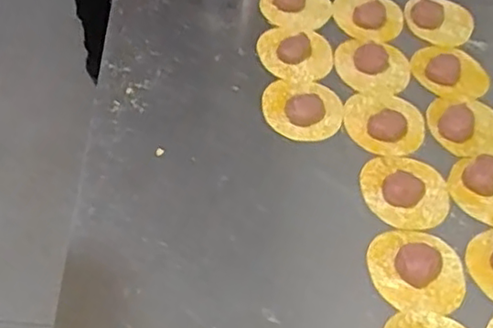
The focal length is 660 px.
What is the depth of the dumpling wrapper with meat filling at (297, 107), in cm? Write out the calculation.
Edge pixels: (261, 111), (342, 111)
Actual span ≈ 8.3 cm
Span in pixels = 342 − 261 = 81 px
Depth = focal length × actual span ÷ span in pixels = 660 × 8.3 ÷ 81 = 67.6 cm
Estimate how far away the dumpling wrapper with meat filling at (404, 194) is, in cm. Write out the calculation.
Edge pixels: (361, 194), (449, 194)
Actual span ≈ 8.2 cm
Span in pixels = 449 − 361 = 88 px
Depth = focal length × actual span ÷ span in pixels = 660 × 8.2 ÷ 88 = 61.5 cm
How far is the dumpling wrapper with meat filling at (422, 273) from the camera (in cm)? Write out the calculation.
Edge pixels: (368, 273), (464, 273)
Actual span ≈ 8.3 cm
Span in pixels = 464 − 368 = 96 px
Depth = focal length × actual span ÷ span in pixels = 660 × 8.3 ÷ 96 = 57.1 cm
